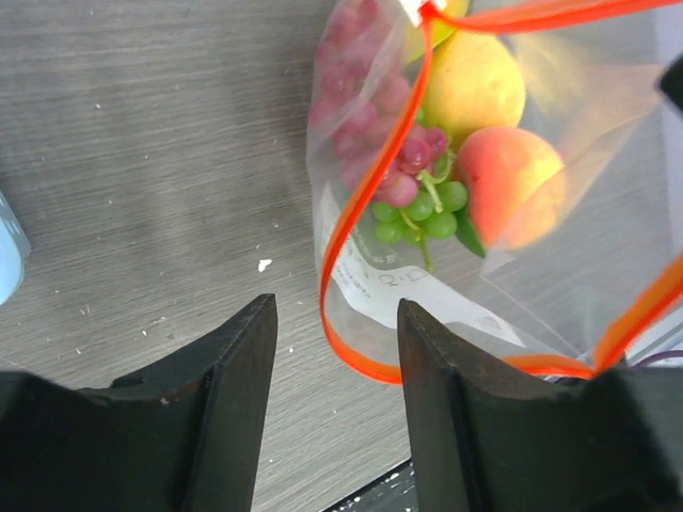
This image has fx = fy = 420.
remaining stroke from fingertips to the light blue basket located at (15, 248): 0.6 inches.
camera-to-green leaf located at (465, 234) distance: 10.3 inches.
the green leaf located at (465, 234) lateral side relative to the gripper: Right.
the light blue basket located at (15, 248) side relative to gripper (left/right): Left.
